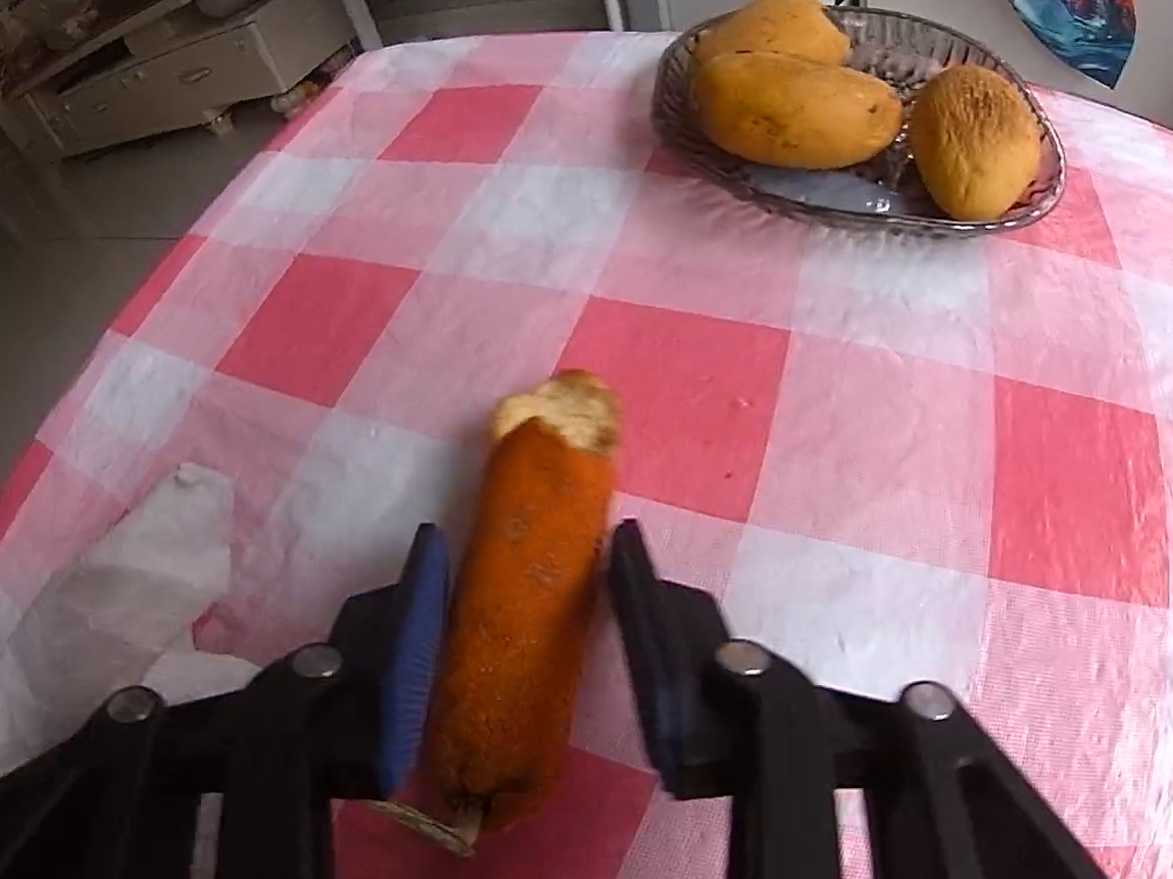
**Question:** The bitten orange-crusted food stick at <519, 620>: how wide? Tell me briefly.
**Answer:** My estimate is 2.5 centimeters.

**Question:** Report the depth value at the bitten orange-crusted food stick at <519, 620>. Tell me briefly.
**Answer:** Its depth is about 10.4 centimeters.

